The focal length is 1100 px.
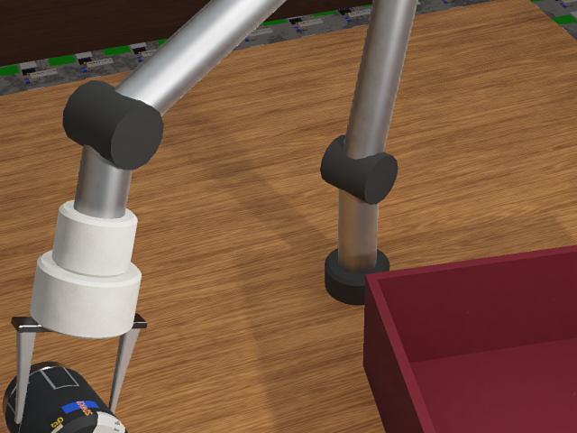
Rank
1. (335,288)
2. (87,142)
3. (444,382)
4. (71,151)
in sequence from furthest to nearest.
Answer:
(71,151), (335,288), (444,382), (87,142)

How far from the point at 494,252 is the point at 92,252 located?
1.801 ft

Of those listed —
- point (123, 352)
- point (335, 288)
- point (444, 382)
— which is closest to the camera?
point (123, 352)

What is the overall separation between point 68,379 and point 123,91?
0.824ft

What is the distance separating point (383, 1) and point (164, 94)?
0.27 m

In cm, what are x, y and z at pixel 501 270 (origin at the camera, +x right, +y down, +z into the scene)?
(20.3, 5.1, 104.9)

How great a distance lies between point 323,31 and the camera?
332.8 cm

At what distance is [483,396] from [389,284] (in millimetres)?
148

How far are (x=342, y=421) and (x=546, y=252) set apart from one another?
0.831ft

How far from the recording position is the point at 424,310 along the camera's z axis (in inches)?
41.82

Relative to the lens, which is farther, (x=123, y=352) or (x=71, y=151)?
(x=71, y=151)

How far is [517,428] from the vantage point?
103.2cm

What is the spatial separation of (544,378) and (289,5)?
8.014 ft

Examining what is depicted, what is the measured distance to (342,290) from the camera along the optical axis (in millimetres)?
1164

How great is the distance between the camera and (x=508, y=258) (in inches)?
41.18

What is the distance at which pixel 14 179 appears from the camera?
1374mm

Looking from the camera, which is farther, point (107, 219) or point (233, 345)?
point (233, 345)

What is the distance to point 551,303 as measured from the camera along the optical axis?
1089 mm

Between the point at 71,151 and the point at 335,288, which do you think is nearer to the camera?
the point at 335,288

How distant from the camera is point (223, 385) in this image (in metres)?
1.09

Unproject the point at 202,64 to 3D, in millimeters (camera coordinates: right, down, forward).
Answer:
(-67, -119, 863)

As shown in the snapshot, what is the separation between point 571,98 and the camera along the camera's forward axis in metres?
1.49

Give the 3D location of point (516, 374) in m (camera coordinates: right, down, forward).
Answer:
(0.224, 0.156, 1.087)
